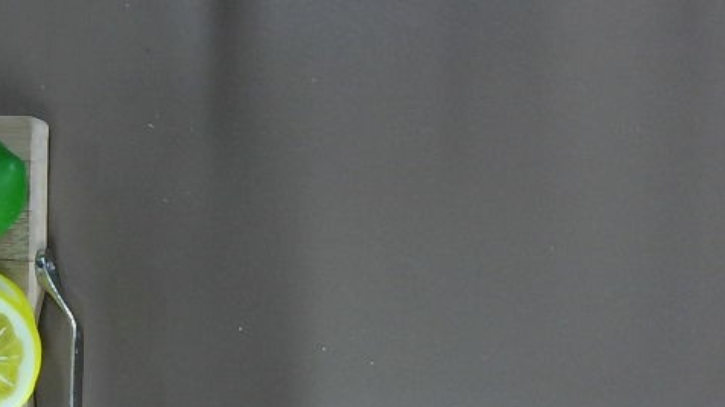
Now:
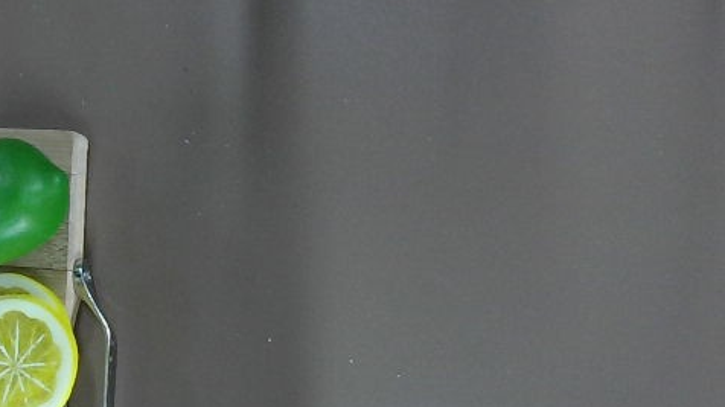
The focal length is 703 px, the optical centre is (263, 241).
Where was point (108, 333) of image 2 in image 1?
[74, 324]
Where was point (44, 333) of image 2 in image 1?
[5, 326]
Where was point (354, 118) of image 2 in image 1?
[322, 97]
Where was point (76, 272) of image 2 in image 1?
[39, 262]
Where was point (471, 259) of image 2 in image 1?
[445, 242]
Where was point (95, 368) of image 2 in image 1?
[61, 360]
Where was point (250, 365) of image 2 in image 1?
[220, 354]
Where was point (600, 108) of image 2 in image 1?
[576, 83]
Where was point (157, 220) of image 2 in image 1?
[122, 207]
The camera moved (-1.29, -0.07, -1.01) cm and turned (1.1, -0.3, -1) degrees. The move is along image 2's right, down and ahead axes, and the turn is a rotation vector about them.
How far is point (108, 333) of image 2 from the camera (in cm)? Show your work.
Same point in image 1: (74, 324)
Lens distortion: small
Without the rotation = (74, 324) rotated by (-1.1, 0.3, 1) degrees = (76, 334)
Shift in x = 76 - 108 = -32 px
Pixels from centre = 76 - 263 = -187 px
Depth = (focal length * move right - pixels from centre * move ahead) / shift = (703 * (-1.29) - (-187) * (-1.01)) / (-32) = (-906.87 - 188.87) / (-32) = -1095.74 / (-32) = 34.2 cm
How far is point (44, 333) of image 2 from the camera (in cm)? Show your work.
Same point in image 1: (5, 326)
Lens distortion: small
Without the rotation = (5, 326) rotated by (-1.1, 0.3, 1) degrees = (7, 335)
Shift in x = 7 - 44 = -37 px
Pixels from centre = 7 - 263 = -256 px
Depth = (focal length * move right - pixels from centre * move ahead) / shift = (703 * (-1.29) - (-256) * (-1.01)) / (-37) = (-906.87 - 258.56) / (-37) = -1165.43 / (-37) = 31.5 cm
